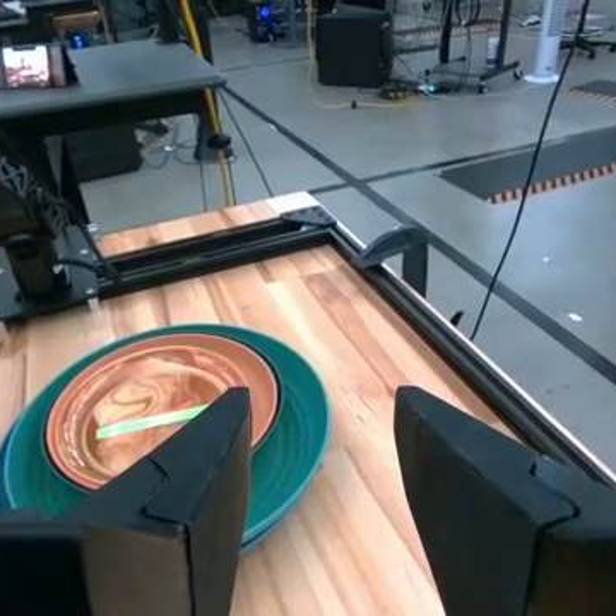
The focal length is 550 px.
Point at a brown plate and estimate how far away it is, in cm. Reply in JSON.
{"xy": [166, 375], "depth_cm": 49.7}
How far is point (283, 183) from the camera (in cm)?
290.7
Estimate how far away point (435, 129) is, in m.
3.44
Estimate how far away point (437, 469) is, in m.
0.09
